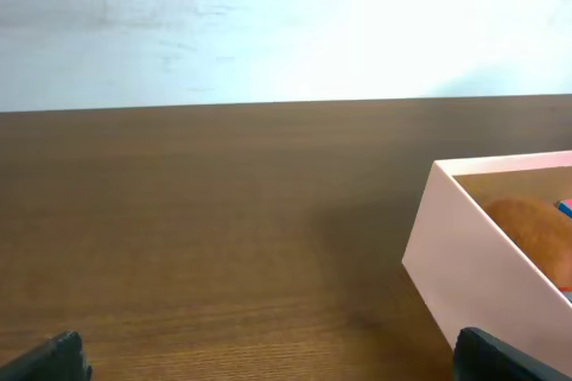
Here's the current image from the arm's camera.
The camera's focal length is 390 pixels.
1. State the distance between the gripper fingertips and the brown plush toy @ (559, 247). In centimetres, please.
22.2 cm
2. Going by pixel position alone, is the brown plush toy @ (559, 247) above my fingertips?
yes
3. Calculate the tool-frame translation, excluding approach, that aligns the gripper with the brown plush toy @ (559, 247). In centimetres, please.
17.4 cm right, then 4.8 cm down
